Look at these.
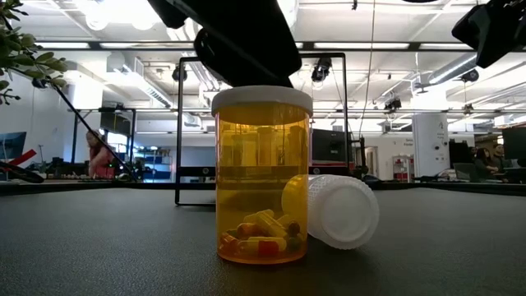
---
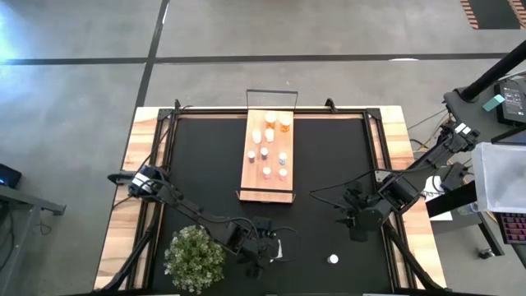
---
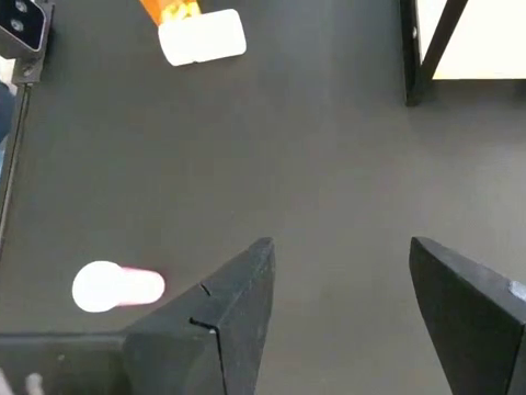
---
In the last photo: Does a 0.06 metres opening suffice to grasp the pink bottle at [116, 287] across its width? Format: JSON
{"result": true}
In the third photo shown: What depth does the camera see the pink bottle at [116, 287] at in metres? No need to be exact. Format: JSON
{"result_m": 0.19}
